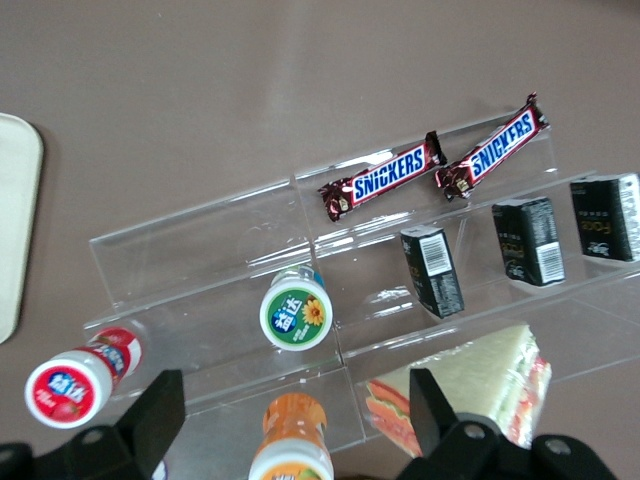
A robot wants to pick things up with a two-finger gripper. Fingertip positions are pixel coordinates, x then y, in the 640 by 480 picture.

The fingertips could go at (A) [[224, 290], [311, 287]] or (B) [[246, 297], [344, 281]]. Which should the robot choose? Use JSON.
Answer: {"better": "B", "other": "finger_hits_object"}

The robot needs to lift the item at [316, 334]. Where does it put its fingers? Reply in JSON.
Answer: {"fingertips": [[252, 301], [342, 311]]}

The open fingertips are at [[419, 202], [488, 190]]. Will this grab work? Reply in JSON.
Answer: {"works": false, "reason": "blocked"}

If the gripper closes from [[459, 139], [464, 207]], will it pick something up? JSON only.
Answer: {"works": true}

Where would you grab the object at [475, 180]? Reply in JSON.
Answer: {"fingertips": [[471, 133], [499, 170]]}

